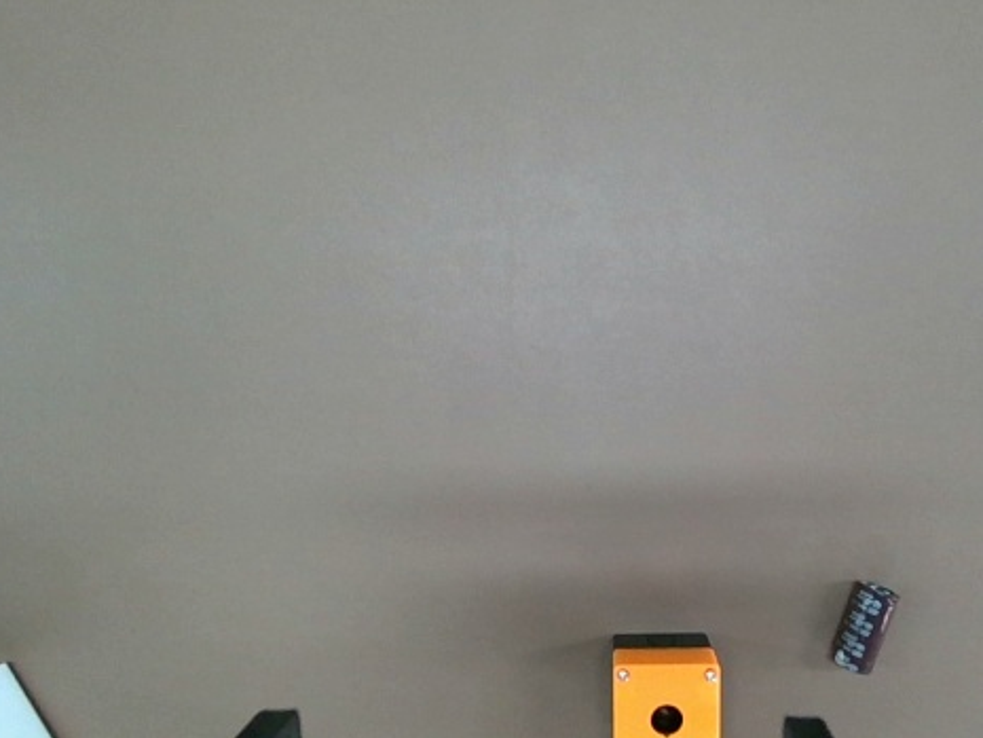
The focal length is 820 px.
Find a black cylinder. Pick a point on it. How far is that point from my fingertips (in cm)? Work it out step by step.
Where the fingertips would meet: at (549, 736), depth ≈ 16.4 cm
Black cylinder: at (867, 624), depth ≈ 58.4 cm
Forward = object depth - fingertip depth = 58.4 - 16.4 = 42.0 cm
Right of the fingertips ≈ 20.0 cm
Down from the fingertips ≈ 7.3 cm
Straight-line distance = √(forward² + right² + down²) = √(42.0² + 20.0² + 7.3²) = 47.1 cm
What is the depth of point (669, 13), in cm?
55.9
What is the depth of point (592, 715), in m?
0.617
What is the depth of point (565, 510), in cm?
59.9
